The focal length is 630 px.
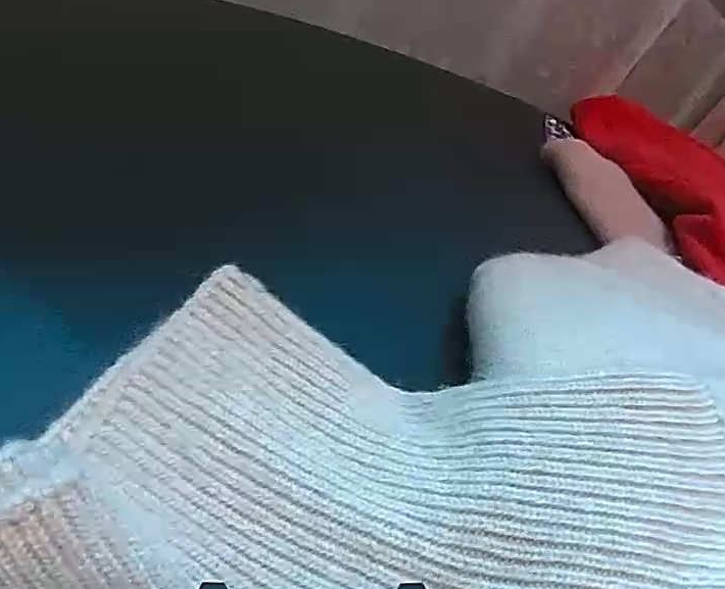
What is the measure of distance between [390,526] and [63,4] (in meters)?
0.348

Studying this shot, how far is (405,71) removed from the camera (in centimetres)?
47.5

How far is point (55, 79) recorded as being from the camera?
26.5cm

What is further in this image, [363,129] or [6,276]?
[363,129]

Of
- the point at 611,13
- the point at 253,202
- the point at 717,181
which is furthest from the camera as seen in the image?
the point at 611,13

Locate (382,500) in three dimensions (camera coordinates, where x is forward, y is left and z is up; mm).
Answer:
(139, -5, -47)

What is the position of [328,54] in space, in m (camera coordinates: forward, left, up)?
(0.423, 0.021, 0.171)

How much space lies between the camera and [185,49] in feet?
1.109

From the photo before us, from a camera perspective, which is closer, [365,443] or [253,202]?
[365,443]

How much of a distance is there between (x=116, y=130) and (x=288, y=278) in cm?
10.5

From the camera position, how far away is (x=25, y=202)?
0.201 meters

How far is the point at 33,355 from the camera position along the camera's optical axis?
0.533 feet

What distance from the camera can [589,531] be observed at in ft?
0.442

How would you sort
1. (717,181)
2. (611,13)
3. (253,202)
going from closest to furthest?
1. (253,202)
2. (717,181)
3. (611,13)

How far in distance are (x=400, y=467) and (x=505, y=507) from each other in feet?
0.090

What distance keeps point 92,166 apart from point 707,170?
1.639ft

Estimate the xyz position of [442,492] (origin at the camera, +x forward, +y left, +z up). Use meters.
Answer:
(0.143, -0.019, -0.046)

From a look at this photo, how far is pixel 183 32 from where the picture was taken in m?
0.355

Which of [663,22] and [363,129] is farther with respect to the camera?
[663,22]

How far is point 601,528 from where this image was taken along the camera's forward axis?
0.135 m

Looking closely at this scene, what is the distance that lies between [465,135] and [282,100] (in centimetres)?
14.9

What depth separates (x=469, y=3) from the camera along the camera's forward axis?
63.0 centimetres

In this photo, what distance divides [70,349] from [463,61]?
0.633m
